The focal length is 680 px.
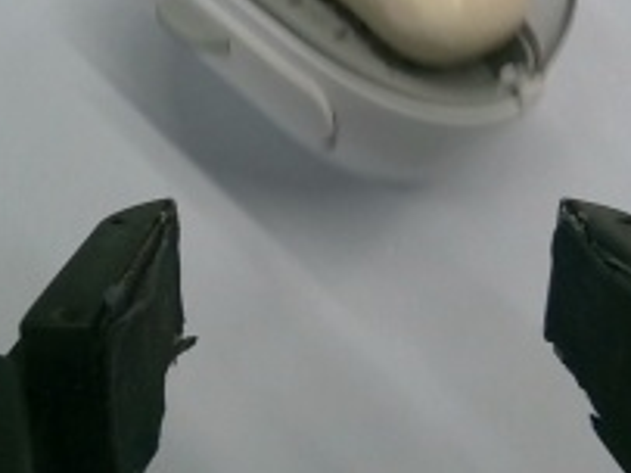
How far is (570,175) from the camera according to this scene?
0.20m

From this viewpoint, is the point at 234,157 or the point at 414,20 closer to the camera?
the point at 414,20

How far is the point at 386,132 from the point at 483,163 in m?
0.06

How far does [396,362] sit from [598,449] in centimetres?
5.5

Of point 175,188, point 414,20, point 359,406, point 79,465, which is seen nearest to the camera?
point 79,465

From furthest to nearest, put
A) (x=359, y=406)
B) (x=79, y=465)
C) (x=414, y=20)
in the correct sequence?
1. (x=359, y=406)
2. (x=414, y=20)
3. (x=79, y=465)

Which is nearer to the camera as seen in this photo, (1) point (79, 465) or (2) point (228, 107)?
(1) point (79, 465)

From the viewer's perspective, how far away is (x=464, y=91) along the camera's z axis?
154mm

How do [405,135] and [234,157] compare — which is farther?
[234,157]

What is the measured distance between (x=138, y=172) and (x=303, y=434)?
8.9 cm

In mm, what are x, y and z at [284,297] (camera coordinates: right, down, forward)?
(-9, 17, 187)

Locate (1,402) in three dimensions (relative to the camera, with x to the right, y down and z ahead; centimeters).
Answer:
(-2.9, 1.5, 6.3)

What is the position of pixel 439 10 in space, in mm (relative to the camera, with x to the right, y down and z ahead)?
(28, -51, 150)

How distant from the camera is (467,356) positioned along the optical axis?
182mm

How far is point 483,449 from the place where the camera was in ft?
0.57

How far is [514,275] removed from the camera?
0.19 meters

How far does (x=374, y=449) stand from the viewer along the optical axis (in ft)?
0.57

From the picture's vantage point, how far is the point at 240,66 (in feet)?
0.53

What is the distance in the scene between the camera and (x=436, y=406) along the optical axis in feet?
0.58

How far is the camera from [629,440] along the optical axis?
0.08 metres

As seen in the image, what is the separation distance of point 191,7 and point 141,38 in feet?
0.20

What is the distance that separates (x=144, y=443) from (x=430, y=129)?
9.8 cm

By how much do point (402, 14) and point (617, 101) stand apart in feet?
0.33
